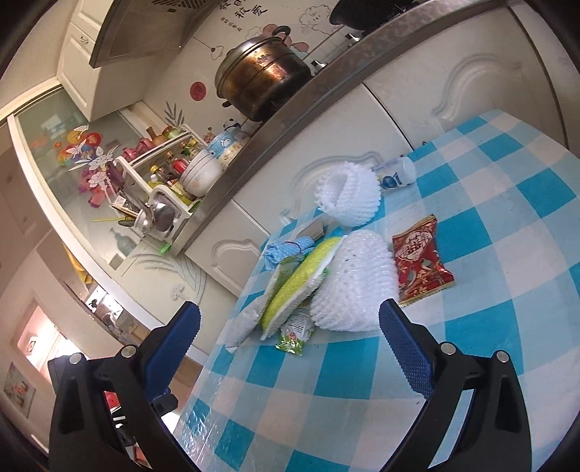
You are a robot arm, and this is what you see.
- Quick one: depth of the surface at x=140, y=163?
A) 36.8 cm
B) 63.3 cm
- B
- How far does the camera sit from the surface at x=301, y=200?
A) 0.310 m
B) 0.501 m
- B
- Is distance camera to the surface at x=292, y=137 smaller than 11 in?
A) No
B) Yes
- A
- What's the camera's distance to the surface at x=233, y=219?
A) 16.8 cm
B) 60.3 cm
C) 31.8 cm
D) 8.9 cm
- B
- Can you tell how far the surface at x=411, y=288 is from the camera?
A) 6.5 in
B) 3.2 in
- A
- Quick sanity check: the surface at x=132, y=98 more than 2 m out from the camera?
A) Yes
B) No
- B
